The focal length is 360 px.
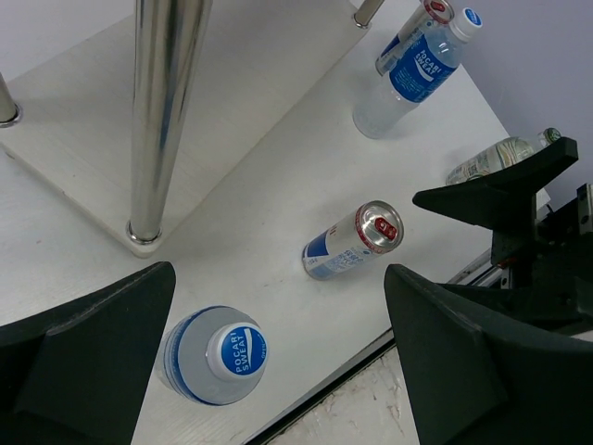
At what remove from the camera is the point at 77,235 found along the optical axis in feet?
1.185

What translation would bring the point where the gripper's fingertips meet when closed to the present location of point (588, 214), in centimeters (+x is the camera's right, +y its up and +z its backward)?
(19.3, 2.5, -7.7)

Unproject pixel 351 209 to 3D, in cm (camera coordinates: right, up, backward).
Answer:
(8.2, 2.6, -50.5)

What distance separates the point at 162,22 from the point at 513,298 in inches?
9.16

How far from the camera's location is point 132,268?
0.372 meters

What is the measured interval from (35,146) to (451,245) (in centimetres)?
54.0

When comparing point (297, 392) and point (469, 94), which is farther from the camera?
point (469, 94)

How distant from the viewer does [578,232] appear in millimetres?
240

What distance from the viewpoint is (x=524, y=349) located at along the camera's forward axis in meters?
0.061

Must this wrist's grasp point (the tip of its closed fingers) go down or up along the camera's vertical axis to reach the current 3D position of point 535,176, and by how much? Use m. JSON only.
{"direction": "up", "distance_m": 0.054}

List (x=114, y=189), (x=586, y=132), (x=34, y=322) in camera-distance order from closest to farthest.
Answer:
(x=34, y=322), (x=114, y=189), (x=586, y=132)

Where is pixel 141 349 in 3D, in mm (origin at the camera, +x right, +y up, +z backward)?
(-50, -40, -118)

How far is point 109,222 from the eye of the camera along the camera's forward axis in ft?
1.034

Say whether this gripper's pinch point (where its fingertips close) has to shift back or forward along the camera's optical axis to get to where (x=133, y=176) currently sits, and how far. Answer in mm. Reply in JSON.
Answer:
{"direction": "forward", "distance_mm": 73}

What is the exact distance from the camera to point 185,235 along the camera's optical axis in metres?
0.404

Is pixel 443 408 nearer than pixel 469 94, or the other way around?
pixel 443 408

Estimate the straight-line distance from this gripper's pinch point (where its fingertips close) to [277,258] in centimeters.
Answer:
28.9

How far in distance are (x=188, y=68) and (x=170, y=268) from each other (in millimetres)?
79

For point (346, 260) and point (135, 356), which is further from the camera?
point (346, 260)

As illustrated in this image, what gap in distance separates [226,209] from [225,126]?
9.6 centimetres

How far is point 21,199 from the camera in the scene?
35.2cm

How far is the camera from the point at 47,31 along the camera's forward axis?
1.371ft

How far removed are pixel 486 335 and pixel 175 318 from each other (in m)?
0.345

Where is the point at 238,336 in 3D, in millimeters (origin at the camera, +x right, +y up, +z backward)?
(-28, -57, -190)

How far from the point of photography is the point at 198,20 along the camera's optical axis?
119mm

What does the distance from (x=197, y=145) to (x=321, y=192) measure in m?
0.187

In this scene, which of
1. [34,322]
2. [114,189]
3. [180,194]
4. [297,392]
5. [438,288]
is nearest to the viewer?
[34,322]
